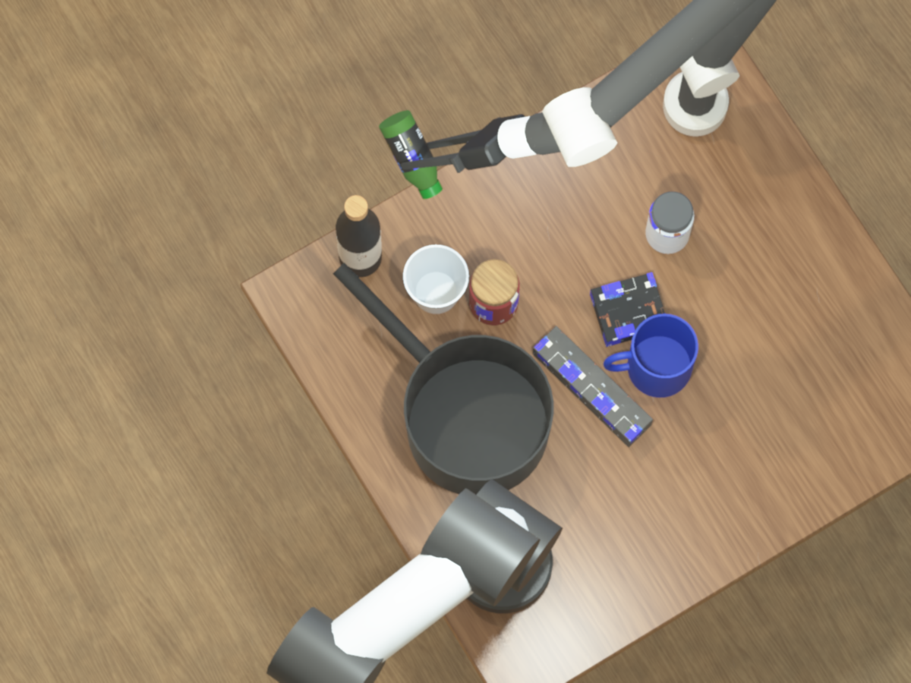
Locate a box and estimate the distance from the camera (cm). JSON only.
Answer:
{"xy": [592, 386], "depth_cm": 439.9}

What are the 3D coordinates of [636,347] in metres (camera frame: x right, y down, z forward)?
(0.249, 0.008, 4.448)

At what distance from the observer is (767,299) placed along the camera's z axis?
447.0 cm

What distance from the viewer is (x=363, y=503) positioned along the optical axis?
5.192 m

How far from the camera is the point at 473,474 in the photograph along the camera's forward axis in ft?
14.436

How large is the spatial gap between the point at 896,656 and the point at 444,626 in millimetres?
718

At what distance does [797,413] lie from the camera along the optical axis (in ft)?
14.528

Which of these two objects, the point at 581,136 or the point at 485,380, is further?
the point at 485,380

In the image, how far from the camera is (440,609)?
3997 mm

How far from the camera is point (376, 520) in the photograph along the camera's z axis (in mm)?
5185

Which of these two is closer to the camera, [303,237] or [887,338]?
[887,338]

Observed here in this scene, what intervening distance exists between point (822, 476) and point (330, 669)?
2.656ft

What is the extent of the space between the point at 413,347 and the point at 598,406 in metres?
0.270

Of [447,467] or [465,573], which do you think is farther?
[447,467]

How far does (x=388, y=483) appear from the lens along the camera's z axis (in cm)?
440.1

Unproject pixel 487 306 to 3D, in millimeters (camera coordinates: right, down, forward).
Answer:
(43, -47, 4374)

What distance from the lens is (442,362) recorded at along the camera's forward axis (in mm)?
4402

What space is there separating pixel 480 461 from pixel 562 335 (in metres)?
0.205
